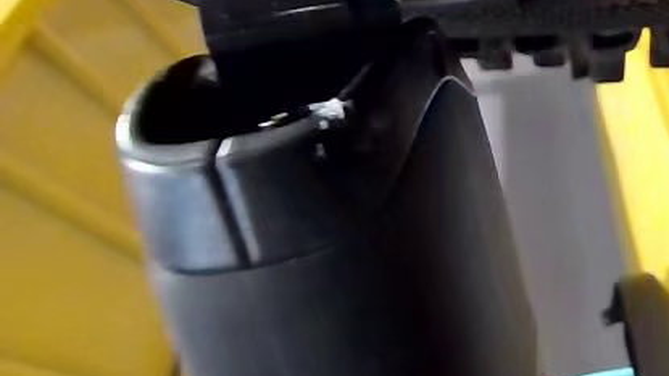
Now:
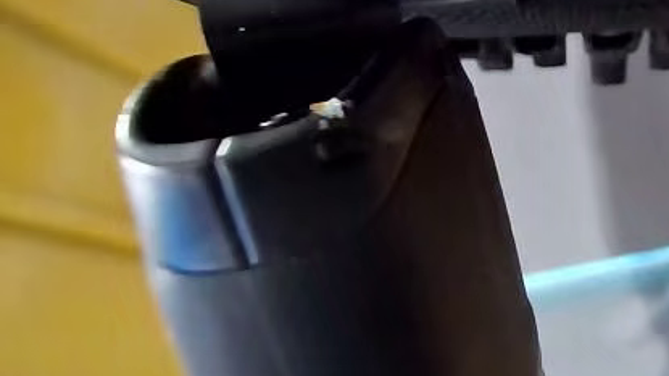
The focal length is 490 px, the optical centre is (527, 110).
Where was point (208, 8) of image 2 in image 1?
on the gripper
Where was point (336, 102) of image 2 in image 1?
on the gripper
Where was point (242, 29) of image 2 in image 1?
on the gripper
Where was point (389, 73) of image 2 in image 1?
on the gripper
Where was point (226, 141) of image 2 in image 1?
on the gripper
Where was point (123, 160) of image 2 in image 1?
on the gripper
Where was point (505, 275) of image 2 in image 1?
on the gripper
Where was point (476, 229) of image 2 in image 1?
on the gripper
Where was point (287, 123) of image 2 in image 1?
on the gripper
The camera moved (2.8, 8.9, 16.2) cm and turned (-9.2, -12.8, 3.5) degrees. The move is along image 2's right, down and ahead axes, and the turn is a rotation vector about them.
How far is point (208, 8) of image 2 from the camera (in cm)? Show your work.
In image 1: it moves with the camera, so can't triangulate
Depth by eye ≈ 6.8 cm
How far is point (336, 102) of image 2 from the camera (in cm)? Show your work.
In image 1: it moves with the camera, so can't triangulate
Depth by eye ≈ 5.7 cm
